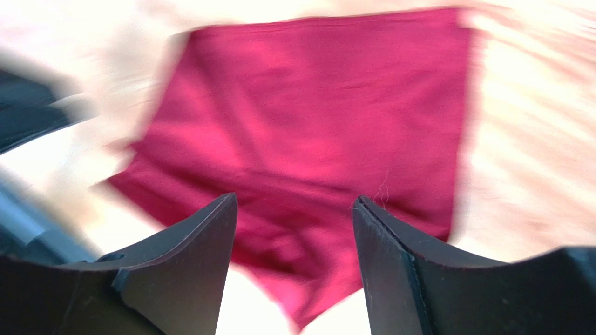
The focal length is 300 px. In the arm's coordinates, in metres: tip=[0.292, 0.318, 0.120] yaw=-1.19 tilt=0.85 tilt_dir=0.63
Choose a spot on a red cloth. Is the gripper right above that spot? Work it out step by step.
Red cloth: pixel (309, 117)
Going straight down, the gripper lands at: (328, 179)
Offset right in the picture ≈ -0.014 m
Offset up in the picture ≈ 0.050 m
Picture right, in the arm's axes = (cos(yaw), sin(yaw)) = (cos(-1.19), sin(-1.19)) = (0.372, -0.928)
Picture up, in the arm's axes = (-sin(yaw), cos(yaw)) = (0.928, 0.372)
Move = offset right × picture right + offset up × picture up = -0.014 × (0.372, -0.928) + 0.050 × (0.928, 0.372) = (0.041, 0.032) m
New position = tip + move = (0.292, 0.318) + (0.041, 0.032) = (0.333, 0.350) m
Length of the move = √(0.041² + 0.032²) = 0.052 m
Lined up (within 0.02 m)? 0.052 ≥ 0.02, so no
